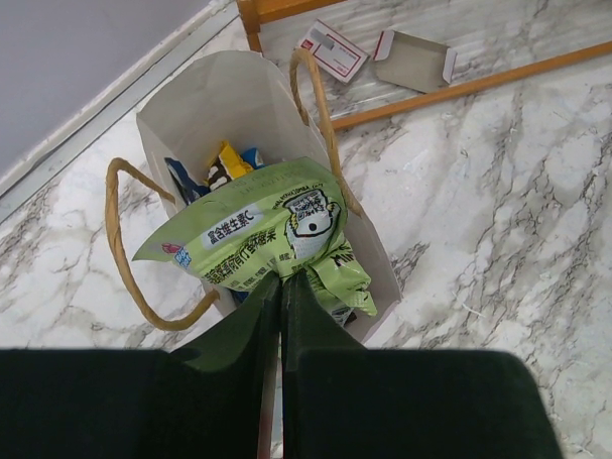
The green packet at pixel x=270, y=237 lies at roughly 13.7 cm from the camera.
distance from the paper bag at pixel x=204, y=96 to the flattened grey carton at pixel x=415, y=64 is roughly 26.8 cm
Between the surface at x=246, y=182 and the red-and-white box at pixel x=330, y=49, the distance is 31.2 cm.
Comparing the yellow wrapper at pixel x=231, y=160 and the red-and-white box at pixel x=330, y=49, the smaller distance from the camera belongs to the yellow wrapper.
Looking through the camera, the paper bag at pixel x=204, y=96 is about 24.0 cm away.
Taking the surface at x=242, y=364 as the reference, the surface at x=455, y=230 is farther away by 33.1 cm.
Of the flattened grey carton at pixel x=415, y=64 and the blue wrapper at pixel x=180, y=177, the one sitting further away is the flattened grey carton.
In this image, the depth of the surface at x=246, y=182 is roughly 14.4 cm.
